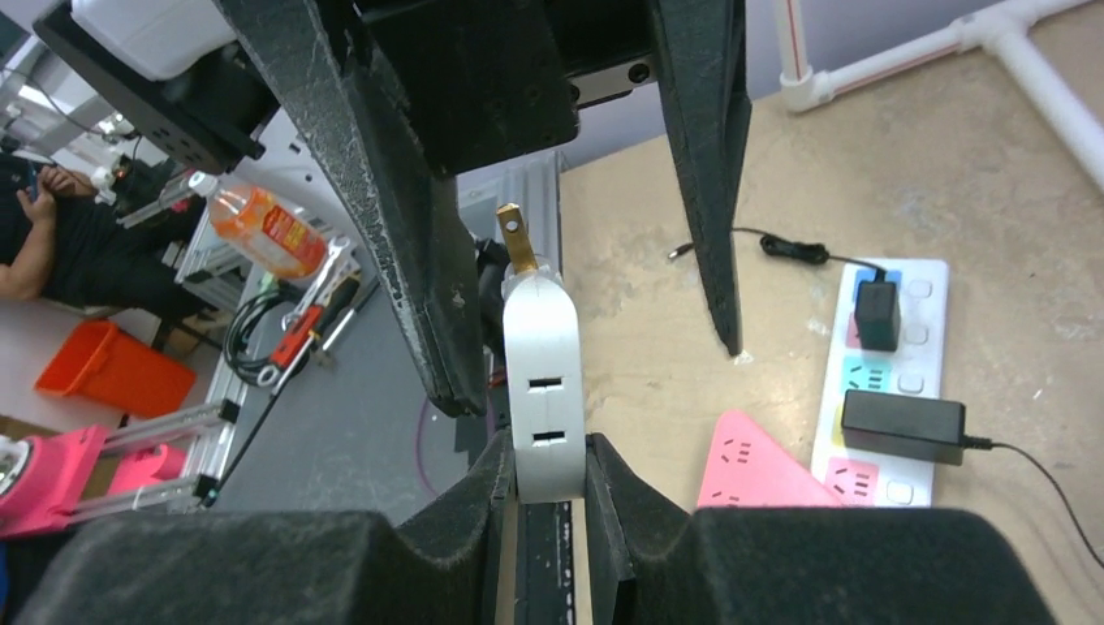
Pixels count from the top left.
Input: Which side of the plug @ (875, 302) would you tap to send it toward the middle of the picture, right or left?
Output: right
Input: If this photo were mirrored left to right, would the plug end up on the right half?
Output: no
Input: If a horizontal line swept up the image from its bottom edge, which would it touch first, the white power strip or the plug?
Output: the white power strip
